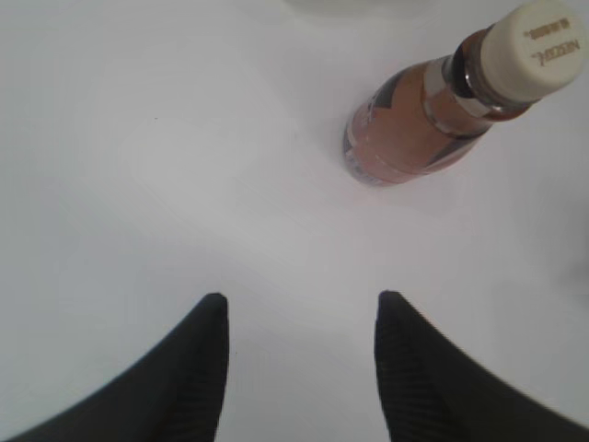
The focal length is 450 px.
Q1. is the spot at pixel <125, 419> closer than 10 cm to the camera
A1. Yep.

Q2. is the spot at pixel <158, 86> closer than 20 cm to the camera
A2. Nope.

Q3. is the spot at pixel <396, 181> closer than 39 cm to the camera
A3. Yep.

